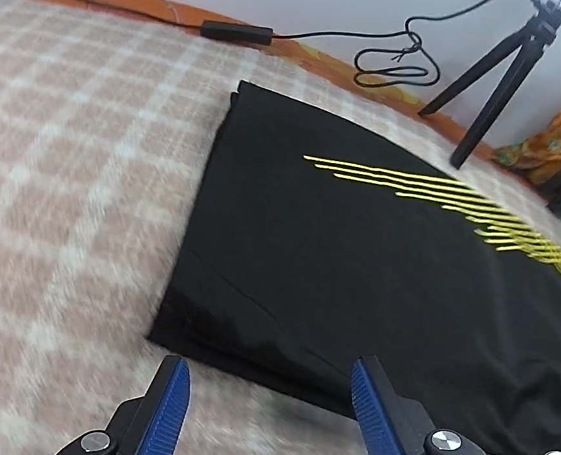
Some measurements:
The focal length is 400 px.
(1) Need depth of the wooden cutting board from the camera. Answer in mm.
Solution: This photo doesn't show any wooden cutting board.
